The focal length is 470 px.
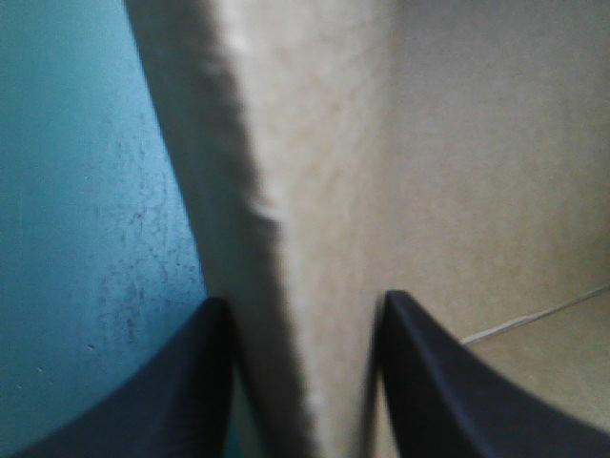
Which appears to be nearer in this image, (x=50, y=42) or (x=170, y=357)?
(x=170, y=357)

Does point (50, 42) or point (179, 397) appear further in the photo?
point (50, 42)

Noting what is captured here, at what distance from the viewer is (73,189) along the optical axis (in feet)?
1.096

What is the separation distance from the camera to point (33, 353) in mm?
292

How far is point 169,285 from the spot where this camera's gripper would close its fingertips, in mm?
231

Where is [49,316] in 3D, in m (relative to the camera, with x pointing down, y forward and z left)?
(0.070, 0.302, 0.160)

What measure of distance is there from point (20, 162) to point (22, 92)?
0.057 meters

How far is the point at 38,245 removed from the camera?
315 millimetres

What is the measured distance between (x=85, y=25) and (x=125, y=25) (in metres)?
0.030

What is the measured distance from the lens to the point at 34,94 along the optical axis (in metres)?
0.350

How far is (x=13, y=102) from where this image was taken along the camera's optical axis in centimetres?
34.4

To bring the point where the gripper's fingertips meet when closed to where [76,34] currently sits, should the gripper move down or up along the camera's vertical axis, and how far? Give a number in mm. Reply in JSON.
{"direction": "up", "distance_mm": 167}

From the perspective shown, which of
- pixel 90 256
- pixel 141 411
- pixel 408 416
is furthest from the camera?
pixel 90 256

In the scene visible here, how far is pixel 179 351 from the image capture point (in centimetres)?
8.9

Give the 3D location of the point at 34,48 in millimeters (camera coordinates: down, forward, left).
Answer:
(-120, 363, 203)

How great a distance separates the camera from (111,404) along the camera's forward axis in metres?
0.073

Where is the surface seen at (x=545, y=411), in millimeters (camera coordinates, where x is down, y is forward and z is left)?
(29, 68, -35)

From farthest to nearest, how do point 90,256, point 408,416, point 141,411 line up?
1. point 90,256
2. point 408,416
3. point 141,411

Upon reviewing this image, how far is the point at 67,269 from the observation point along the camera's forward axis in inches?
12.39

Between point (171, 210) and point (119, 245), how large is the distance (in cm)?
4.3

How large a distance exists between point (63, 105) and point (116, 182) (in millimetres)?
72

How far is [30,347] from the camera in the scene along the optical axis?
0.961 ft

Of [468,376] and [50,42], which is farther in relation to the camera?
[50,42]

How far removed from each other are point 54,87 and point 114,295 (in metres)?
0.165

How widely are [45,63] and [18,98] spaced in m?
0.036

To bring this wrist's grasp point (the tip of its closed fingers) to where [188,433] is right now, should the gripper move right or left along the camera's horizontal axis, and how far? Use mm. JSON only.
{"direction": "left", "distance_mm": 20}

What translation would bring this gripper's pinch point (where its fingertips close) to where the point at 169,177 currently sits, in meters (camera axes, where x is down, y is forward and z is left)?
(-0.052, 0.238, 0.102)
